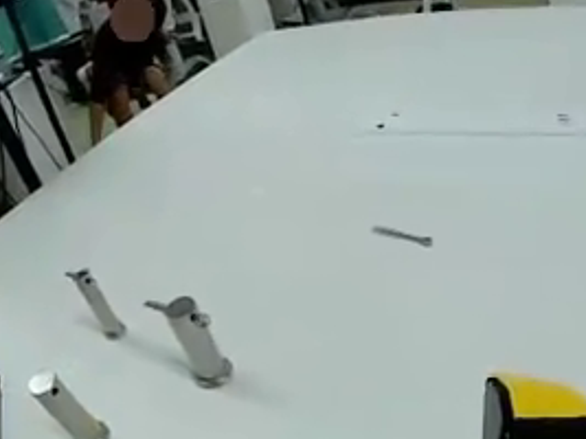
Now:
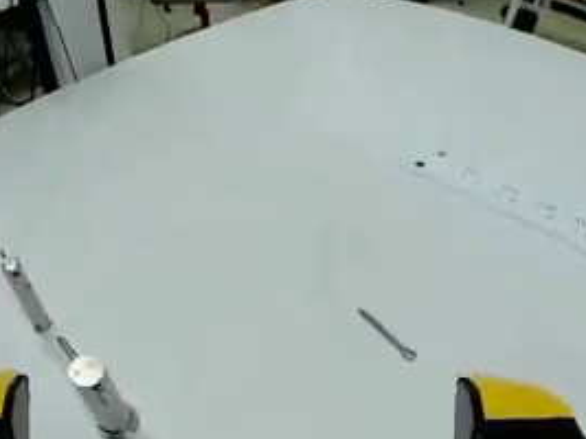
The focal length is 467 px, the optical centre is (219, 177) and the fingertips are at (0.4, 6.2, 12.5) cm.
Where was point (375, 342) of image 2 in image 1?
[394, 244]
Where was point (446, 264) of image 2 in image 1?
[429, 179]
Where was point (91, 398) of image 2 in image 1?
[188, 335]
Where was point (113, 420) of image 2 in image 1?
[209, 367]
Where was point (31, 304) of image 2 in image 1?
[104, 312]
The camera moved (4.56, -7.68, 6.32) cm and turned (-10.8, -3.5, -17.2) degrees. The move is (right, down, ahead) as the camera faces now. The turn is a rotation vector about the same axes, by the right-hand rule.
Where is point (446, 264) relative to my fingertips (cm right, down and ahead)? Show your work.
Match in image 1: (429, 179)
Lens distortion: large, but it mostly cancels out here
Without the rotation = (429, 179) rotated by (10.8, 3.5, 17.2) degrees = (468, 159)
Shift in y = 159 - 264 = -105 px
Pixels from centre = 159 - 177 = -18 px
Depth = (focal length * move down - pixels from centre * move ahead) / shift = (467 * (-7.68) - (-18) * 6.32) / (-105) = (-3586.56 - (-113.76)) / (-105) = -3472.8 / (-105) = 33.1 cm
Right of the camera ~ 17.8 cm
Down from the camera ~ 6.8 cm
Offset = (right, down, depth) - fingertips = (17.8, 6.8, 33.1) - (0.4, 6.2, 12.5) = (17.4, 0.6, 20.6) cm
Between the fingers? no
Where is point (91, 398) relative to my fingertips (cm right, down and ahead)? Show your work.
Match in image 1: (188, 335)
Lens distortion: too large to triangulate
Depth ~ 20.9 cm
Right of the camera ~ -6.4 cm
Down from the camera ~ 11.1 cm
Offset = (right, down, depth) - fingertips = (-6.4, 11.1, 20.9) - (0.4, 6.2, 12.5) = (-6.8, 4.9, 8.4) cm
Between the fingers? no
